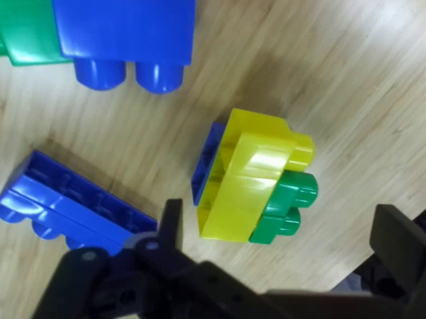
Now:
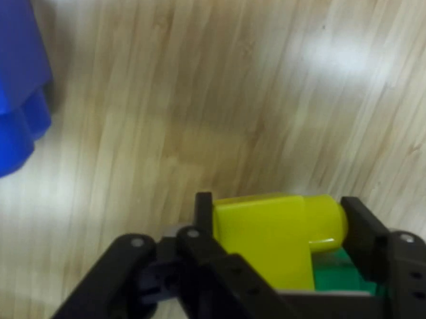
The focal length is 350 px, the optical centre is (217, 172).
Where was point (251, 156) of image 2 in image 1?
[288, 109]
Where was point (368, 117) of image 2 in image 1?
[374, 102]
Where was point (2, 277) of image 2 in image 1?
[108, 145]
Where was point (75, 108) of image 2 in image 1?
hidden
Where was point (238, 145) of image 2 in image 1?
[283, 100]
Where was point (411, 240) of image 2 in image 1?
on the gripper
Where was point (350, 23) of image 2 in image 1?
[384, 38]
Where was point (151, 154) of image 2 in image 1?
[226, 92]
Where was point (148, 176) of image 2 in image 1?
[219, 105]
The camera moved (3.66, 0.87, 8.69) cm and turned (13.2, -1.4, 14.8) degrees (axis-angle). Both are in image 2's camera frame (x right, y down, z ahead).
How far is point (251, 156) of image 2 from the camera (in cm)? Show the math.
Match in image 1: (288, 109)
Lens distortion: small
With the camera's turn undone = (288, 109) rotated by (-13.2, 1.4, -14.8) degrees = (287, 172)
Shift in x = 287 - 251 = 36 px
Pixels from centre = 287 - 217 = 70 px
Depth = (focal length * move right - pixels from centre * move ahead) / shift = (350 * 3.66 - 70 * 8.69) / 36 = (1281 - 608.3) / 36 = 672.7 / 36 = 18.7 cm
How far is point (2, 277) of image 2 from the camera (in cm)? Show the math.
Match in image 1: (108, 145)
Lens distortion: small
With the camera's turn undone = (108, 145) rotated by (-13.2, 1.4, -14.8) degrees = (123, 253)
Shift in x = 123 - 2 = 121 px
Pixels from centre = 123 - 217 = -94 px
Depth = (focal length * move right - pixels from centre * move ahead) / shift = (350 * 3.66 - (-94) * 8.69) / 121 = (1281 - (-816.86)) / 121 = 2097.86 / 121 = 17.3 cm
